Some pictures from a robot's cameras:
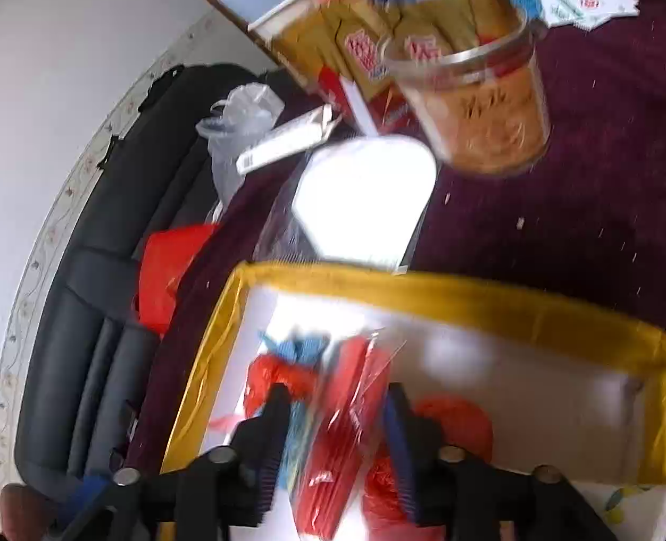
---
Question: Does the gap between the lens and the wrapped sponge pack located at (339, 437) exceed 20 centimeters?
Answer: No.

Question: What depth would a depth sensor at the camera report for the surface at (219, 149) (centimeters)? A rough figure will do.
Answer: 73 centimeters.

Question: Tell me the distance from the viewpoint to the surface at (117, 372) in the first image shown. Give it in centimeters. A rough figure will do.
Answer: 81 centimeters.

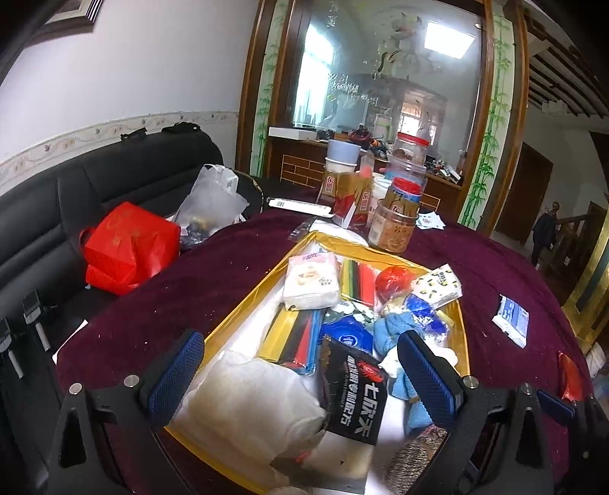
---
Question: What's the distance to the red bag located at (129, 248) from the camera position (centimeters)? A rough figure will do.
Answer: 54 centimeters.

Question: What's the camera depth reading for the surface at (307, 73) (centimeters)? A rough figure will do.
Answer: 119 centimeters.

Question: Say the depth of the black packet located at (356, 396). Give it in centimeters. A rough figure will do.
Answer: 14 centimeters.

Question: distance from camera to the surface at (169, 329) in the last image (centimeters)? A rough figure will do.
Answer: 20 centimeters.

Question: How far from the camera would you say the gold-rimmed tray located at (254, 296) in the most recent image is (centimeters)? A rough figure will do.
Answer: 23 centimeters.

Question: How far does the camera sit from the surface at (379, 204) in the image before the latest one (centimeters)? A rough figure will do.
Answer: 20 centimeters.

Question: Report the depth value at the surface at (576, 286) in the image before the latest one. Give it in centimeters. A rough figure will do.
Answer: 12 centimeters.

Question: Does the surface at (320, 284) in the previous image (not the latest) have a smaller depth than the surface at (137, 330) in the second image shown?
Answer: Yes.

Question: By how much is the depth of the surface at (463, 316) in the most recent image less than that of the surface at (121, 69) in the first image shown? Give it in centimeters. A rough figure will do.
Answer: 65 centimeters.

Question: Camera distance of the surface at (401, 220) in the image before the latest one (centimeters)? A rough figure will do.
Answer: 19 centimeters.

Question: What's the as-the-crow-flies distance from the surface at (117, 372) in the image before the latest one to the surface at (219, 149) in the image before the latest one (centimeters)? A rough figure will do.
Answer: 72 centimeters.

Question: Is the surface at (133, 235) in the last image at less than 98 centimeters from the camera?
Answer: Yes.

